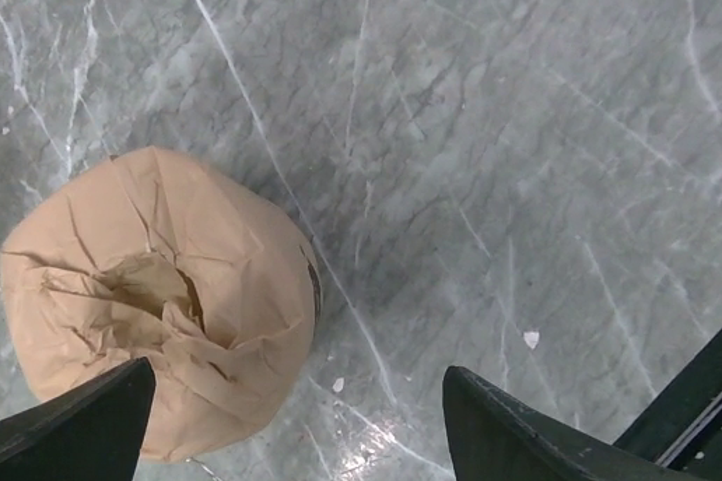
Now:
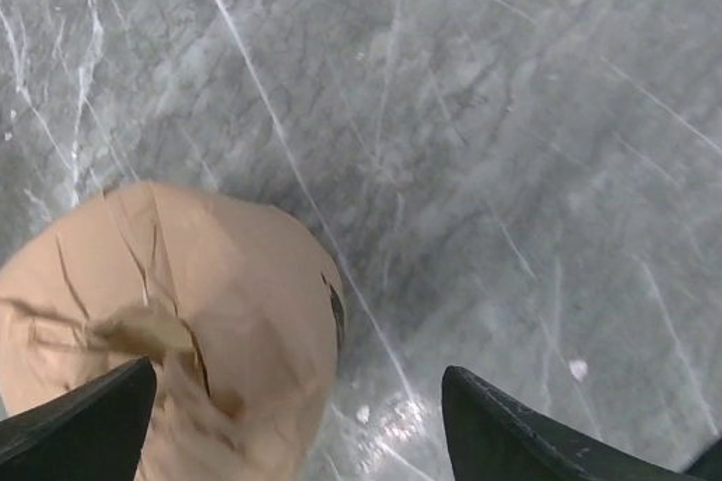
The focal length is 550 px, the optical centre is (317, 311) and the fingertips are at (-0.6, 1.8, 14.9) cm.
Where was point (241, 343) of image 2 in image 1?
[234, 284]
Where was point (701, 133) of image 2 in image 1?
[628, 128]
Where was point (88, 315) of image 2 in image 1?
[96, 265]
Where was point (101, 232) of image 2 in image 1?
[108, 191]
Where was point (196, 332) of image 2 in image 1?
[193, 276]
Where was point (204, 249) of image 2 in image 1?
[202, 204]
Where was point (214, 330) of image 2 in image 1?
[210, 273]
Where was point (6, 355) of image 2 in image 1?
[18, 305]
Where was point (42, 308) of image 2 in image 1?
[53, 259]
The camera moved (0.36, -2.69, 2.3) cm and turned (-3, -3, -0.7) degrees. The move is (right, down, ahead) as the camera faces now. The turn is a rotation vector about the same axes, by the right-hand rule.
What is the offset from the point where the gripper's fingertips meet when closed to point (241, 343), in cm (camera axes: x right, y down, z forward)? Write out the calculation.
In image 1: (234, 284)
Lens distortion: small
Without the rotation = (234, 284) rotated by (3, 3, 0.7) degrees = (263, 254)
Parallax in y = 254 - 343 = -89 px
Pixels from centre = 254 - 311 = -57 px
Depth = (focal length * move down - pixels from centre * move ahead) / parallax = (550 * (-2.69) - (-57) * 2.3) / (-89) = (-1479.5 - (-131.1)) / (-89) = -1348.4 / (-89) = 15.2 cm
Right of the camera = (x - centre x) * depth / focal length = (241 - 317) * 15.2 / 550 = -2.1 cm
Down from the camera = (y - centre y) * depth / focal length = (343 - 311) * 15.2 / 550 = 0.9 cm
From the fingertips = (right, down, depth) - fingertips = (-2.1, 0.9, 15.2) - (-0.6, 1.8, 14.9) = (-1.5, -0.9, 0.3) cm
Would closing now pinch that exact spot? maybe
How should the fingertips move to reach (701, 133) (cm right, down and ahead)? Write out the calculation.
In image 1: (628, 128)
Lens distortion: small
Without the rotation = (628, 128) rotated by (3, 3, 0.7) degrees = (676, 93)
Parallax in y = 93 - 133 = -40 px
Pixels from centre = 93 - 311 = -218 px
Depth = (focal length * move down - pixels from centre * move ahead) / parallax = (550 * (-2.69) - (-218) * 2.3) / (-40) = (-1479.5 - (-501.4)) / (-40) = -978.1 / (-40) = 24.5 cm
Right of the camera: about 17.4 cm
Down from the camera: about -8.0 cm
From the fingertips = (right, down, depth) - fingertips = (17.4, -8.0, 24.5) - (-0.6, 1.8, 14.9) = (18.0, -9.8, 9.6) cm
Would closing now pinch that exact spot? no
